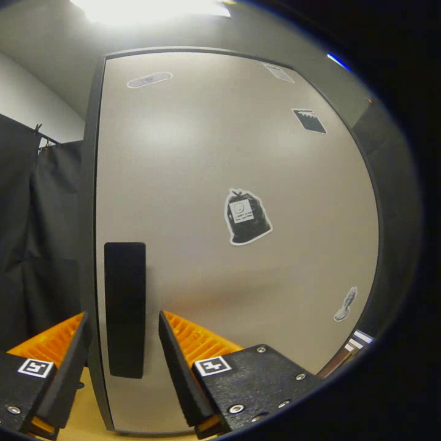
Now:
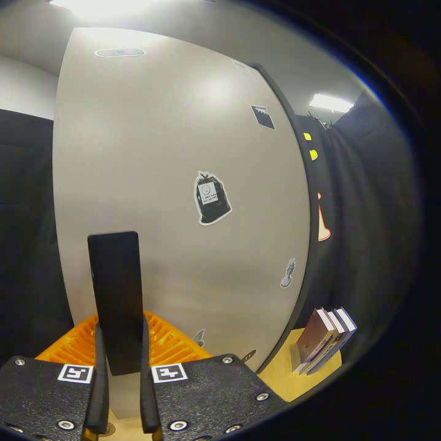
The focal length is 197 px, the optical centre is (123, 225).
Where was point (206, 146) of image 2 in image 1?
[237, 161]
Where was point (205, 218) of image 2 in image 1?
[237, 238]
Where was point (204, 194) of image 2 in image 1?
[237, 212]
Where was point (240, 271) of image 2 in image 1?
[268, 296]
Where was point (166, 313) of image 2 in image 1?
hidden
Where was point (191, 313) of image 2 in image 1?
hidden
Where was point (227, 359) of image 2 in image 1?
on the gripper
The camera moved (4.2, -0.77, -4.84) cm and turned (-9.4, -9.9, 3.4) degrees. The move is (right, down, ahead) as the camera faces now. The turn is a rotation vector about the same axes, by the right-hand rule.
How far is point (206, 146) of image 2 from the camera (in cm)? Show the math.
Same point in image 1: (237, 161)
Lens distortion: too large to triangulate
Depth: about 16.7 cm
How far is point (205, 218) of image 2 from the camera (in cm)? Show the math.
Same point in image 1: (237, 238)
Lens distortion: too large to triangulate
Depth: about 16.8 cm
